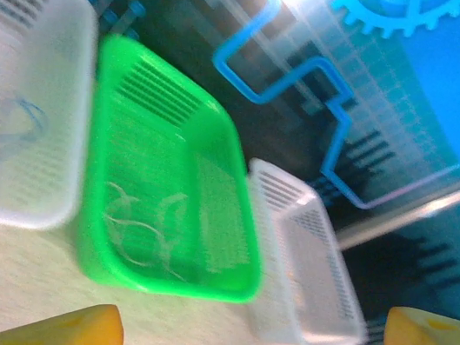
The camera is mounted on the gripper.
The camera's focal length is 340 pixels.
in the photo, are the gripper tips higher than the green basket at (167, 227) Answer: no
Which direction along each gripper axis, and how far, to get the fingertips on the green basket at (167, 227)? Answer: left: 131 millimetres; down: 198 millimetres; forward: 371 millimetres
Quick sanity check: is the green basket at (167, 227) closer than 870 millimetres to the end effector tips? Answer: yes
